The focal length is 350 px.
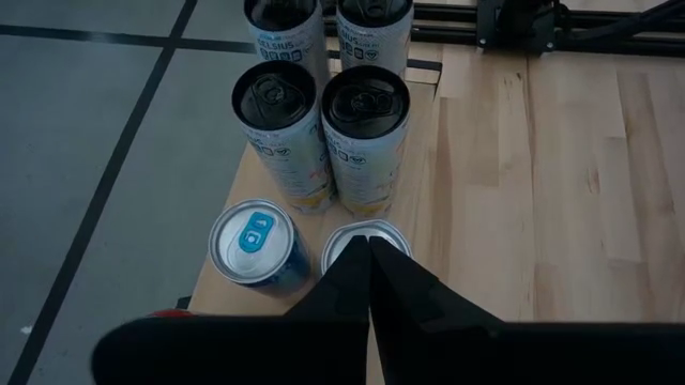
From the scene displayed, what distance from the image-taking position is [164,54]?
5.889 feet

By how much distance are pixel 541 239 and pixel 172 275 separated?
1.31 m

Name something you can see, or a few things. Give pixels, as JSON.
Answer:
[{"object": "silver-topped can", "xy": [336, 246]}]

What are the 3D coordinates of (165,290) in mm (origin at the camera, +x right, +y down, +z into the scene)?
(-691, 363, 1326)

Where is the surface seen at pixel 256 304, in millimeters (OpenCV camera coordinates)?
(-82, 101, 321)

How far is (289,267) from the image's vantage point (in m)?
0.21

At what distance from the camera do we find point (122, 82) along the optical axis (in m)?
1.74

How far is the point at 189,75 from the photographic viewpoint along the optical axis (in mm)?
1721

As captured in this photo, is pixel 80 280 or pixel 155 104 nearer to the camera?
pixel 80 280

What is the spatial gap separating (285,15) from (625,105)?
56.6 centimetres

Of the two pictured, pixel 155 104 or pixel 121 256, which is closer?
pixel 121 256

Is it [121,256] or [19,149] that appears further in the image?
[19,149]

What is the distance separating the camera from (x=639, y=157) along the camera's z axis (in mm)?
505

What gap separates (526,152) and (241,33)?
170.7 centimetres

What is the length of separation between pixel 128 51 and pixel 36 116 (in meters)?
0.55

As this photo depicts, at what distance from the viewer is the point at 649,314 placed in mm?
425

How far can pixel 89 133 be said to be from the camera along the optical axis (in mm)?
1639

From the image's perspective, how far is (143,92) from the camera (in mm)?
1707
